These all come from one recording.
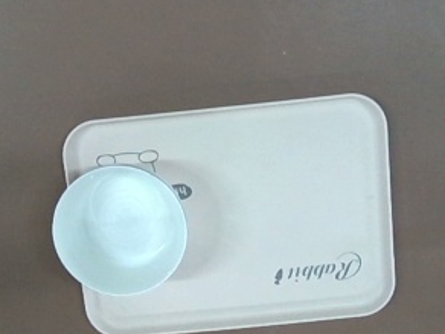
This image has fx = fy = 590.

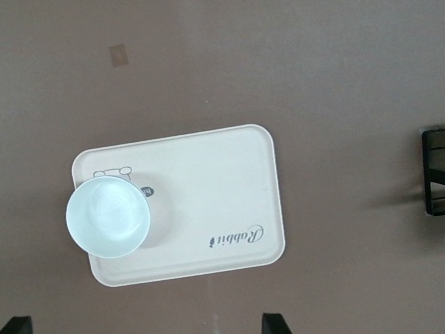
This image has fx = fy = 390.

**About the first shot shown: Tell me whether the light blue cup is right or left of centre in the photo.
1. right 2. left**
2.

